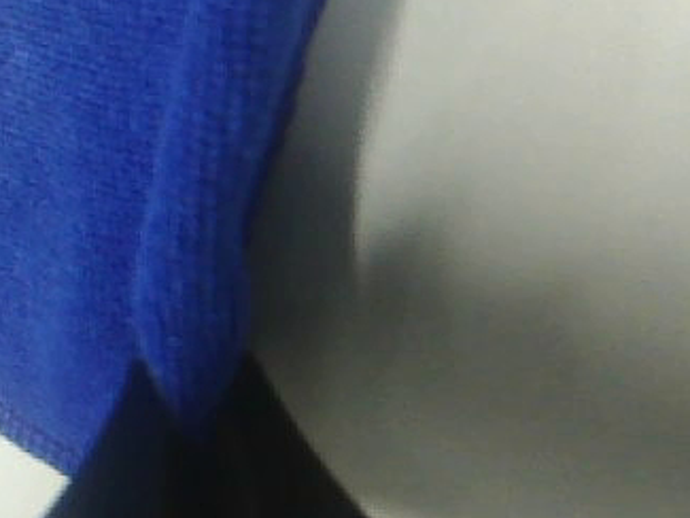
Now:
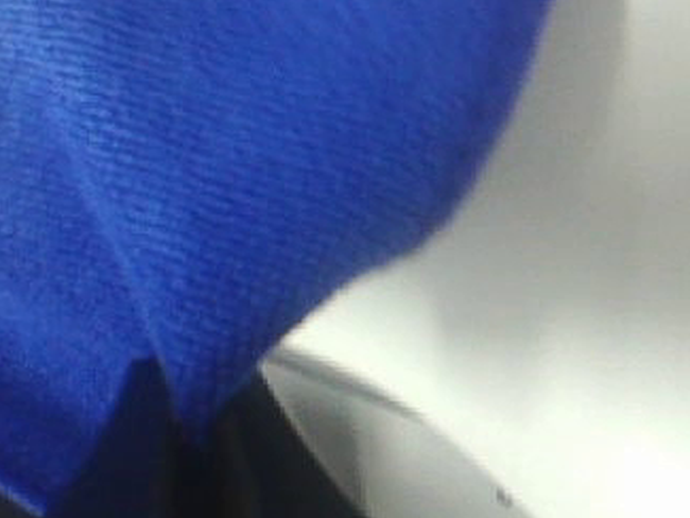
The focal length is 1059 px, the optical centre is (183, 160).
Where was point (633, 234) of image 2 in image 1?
out of view
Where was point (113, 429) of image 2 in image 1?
on the gripper
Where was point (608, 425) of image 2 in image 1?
out of view
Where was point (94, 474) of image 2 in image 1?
on the gripper
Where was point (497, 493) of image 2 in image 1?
out of view
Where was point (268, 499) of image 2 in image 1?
on the gripper
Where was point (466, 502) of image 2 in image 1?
out of view
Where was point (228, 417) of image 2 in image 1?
on the gripper
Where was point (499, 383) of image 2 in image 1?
out of view
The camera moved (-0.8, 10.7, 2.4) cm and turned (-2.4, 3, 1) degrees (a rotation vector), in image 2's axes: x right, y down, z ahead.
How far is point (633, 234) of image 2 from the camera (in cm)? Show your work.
Match in image 1: out of view, so can't triangulate
Estimated depth: about 12.9 cm
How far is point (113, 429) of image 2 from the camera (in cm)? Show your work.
Match in image 1: it moves with the camera, so can't triangulate
Estimated depth: about 9.8 cm
